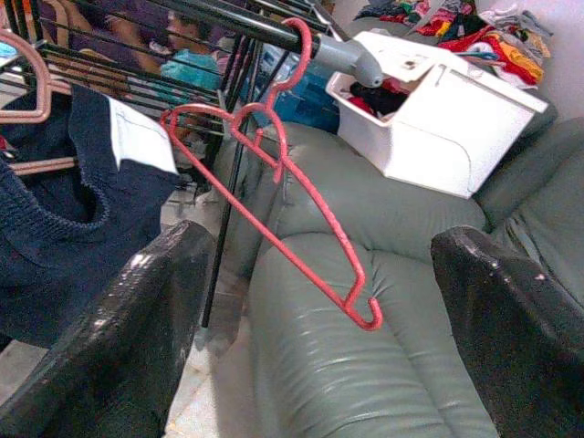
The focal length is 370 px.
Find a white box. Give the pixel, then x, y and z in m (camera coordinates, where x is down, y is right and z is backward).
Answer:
[439,118], at (-0.218, 0.331, -0.829)

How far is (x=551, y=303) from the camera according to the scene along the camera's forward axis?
0.06 meters

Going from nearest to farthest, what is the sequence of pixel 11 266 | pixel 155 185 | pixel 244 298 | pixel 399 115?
1. pixel 11 266
2. pixel 155 185
3. pixel 399 115
4. pixel 244 298

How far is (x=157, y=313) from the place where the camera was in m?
0.07

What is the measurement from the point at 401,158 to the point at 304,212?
27.3 centimetres

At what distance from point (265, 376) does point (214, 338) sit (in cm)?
32.1

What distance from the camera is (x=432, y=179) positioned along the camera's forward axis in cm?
91.9

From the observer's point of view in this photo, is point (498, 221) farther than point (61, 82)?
Yes

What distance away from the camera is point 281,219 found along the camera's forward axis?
0.81 meters

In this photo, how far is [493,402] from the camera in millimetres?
76

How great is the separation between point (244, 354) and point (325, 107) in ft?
2.31

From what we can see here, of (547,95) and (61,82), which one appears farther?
(547,95)

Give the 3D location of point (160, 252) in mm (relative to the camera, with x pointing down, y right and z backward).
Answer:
(8, -28, -77)

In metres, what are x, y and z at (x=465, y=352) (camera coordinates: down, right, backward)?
(0.032, 0.041, -0.087)

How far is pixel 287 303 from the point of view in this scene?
0.68 metres

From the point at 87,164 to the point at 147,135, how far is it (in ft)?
0.27

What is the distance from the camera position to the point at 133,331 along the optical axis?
6.2cm

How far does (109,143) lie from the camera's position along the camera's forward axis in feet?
1.11
